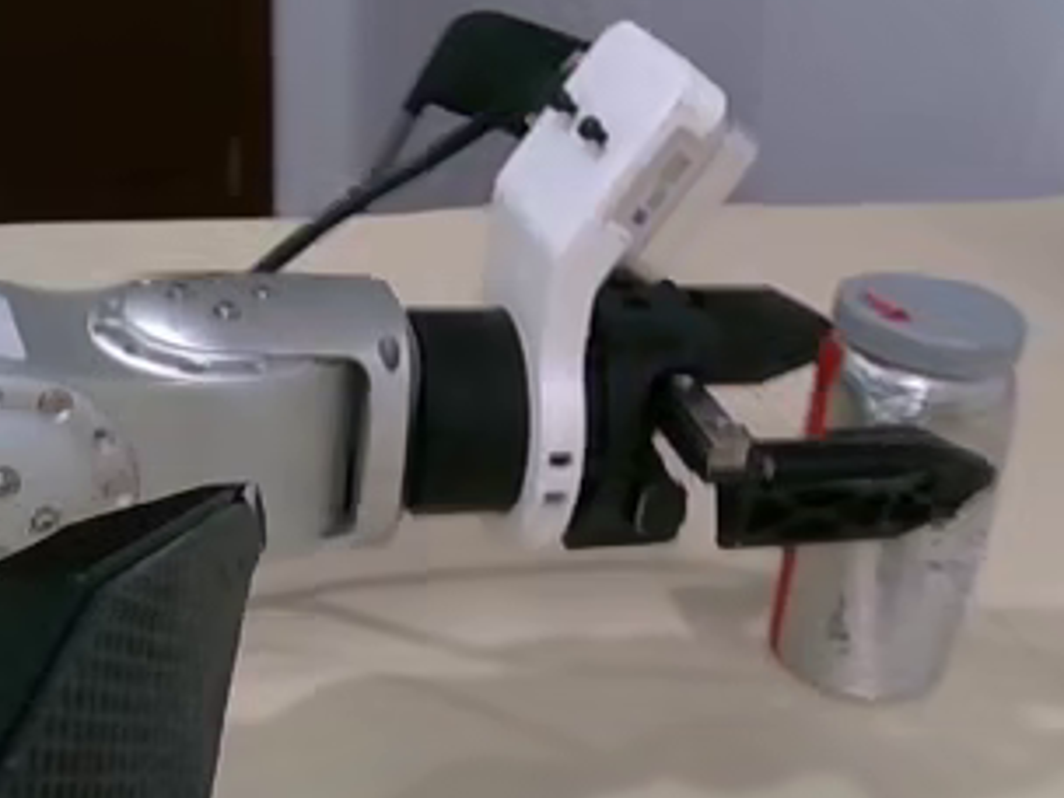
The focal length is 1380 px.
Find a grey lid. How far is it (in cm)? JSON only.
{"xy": [918, 323], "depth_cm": 32.8}
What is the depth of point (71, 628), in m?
0.073
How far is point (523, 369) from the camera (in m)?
0.284
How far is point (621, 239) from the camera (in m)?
0.274
